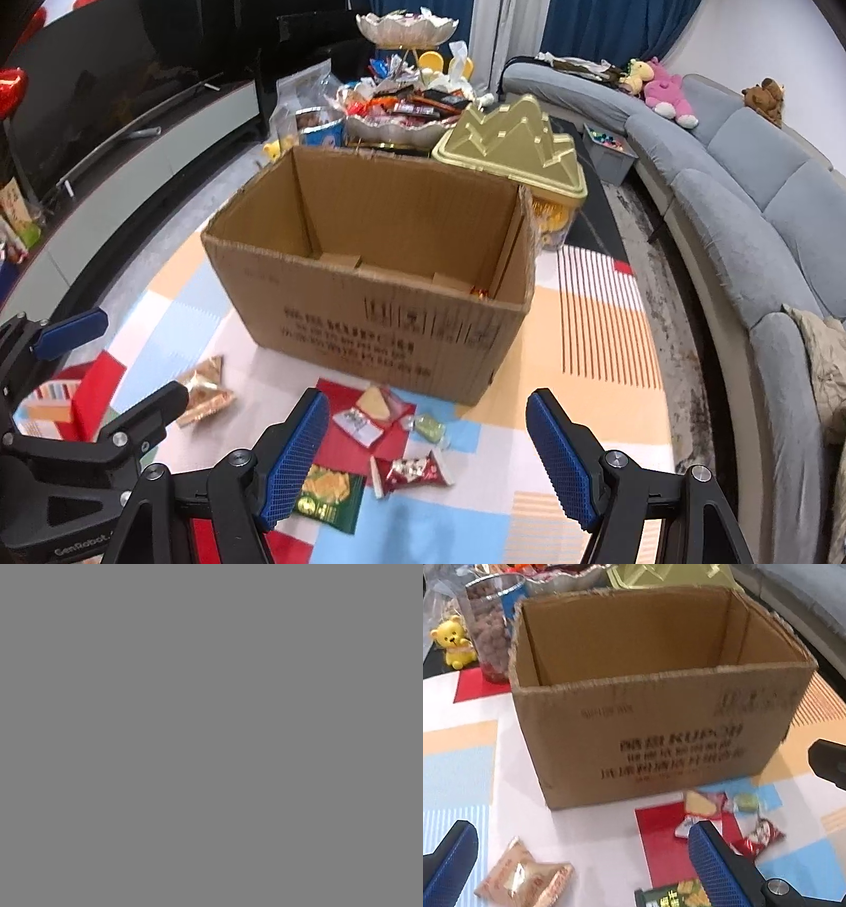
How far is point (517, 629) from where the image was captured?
231 millimetres

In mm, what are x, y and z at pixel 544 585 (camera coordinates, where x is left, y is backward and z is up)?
(135, -436, 239)

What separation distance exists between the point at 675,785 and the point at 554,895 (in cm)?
15.1

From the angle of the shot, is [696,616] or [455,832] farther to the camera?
[696,616]

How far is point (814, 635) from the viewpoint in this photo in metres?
1.021

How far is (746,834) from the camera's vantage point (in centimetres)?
28.0

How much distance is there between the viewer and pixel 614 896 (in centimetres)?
23.7

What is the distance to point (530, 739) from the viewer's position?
204 mm

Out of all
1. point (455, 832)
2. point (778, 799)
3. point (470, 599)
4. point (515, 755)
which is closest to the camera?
point (455, 832)

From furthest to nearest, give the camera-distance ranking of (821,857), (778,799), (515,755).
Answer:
(515,755) → (778,799) → (821,857)

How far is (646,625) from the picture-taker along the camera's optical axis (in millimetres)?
319

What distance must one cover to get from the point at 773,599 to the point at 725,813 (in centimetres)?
126.4

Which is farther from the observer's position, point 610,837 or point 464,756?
point 464,756

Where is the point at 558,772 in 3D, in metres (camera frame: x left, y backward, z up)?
(0.059, -0.238, -0.029)

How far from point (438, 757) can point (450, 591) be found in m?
0.316

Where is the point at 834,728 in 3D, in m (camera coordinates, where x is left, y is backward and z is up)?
(-0.293, -0.384, 0.011)

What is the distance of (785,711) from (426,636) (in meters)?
1.756

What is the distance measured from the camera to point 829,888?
23.7 centimetres

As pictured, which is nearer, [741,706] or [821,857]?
[741,706]

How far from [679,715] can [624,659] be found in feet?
0.499

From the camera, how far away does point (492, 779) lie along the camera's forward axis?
1.016 ft

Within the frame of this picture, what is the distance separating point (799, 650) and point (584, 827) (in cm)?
25.2

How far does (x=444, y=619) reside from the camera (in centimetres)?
41.6
